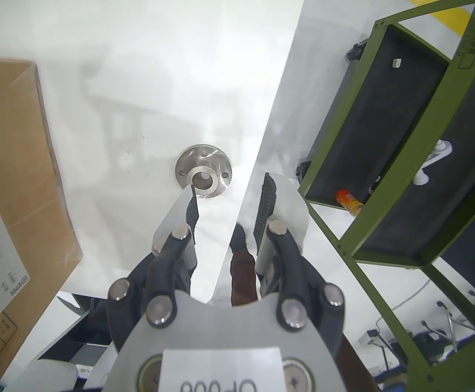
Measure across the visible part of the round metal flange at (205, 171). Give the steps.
Real size: about 5.3 cm
Endpoints: (178, 157), (229, 183)
Size in the image = sqrt((229 - 178)^2 + (183 - 157)^2) = 57 px
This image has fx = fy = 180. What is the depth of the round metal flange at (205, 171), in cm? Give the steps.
Depth = focal length * real size / size in the image = 180 * 5.3 / 57 = 16.7 cm
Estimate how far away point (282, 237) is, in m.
0.078
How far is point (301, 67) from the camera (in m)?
0.638
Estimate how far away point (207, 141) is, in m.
0.165
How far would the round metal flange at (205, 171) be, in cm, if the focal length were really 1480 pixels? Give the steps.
Depth = focal length * real size / size in the image = 1480 * 5.3 / 57 = 137.6 cm
